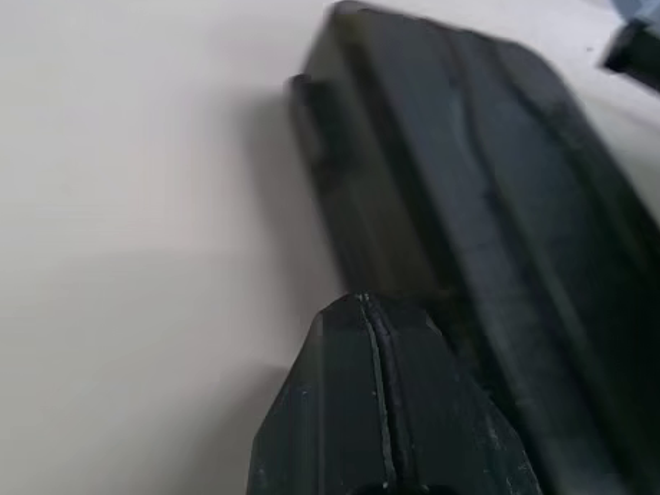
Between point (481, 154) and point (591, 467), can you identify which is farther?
point (481, 154)

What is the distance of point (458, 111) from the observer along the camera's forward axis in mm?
128

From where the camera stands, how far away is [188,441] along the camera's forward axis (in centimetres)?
9.2

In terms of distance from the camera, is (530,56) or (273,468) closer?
(273,468)

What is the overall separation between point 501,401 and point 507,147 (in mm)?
64

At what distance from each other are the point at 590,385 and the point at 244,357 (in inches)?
2.36

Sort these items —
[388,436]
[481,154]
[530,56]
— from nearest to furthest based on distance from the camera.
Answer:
[388,436], [481,154], [530,56]

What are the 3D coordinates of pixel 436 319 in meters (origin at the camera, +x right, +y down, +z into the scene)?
(0.018, 0.012, 0.095)

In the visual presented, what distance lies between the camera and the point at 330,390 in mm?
63

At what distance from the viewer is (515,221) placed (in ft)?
0.363

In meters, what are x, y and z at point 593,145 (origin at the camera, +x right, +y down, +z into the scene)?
(0.067, -0.026, 0.147)

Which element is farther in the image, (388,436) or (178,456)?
(178,456)

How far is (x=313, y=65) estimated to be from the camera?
5.58 inches

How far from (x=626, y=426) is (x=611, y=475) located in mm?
10

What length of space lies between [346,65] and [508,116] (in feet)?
0.132

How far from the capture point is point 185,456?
0.090 metres

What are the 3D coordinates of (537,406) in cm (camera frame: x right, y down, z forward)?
(3.1, 2.4, 8.4)

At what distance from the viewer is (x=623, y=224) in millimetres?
129

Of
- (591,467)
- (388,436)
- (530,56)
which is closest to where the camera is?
(388,436)

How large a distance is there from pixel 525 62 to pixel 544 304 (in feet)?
0.290

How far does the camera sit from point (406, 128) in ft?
0.377

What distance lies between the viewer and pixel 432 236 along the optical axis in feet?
0.328
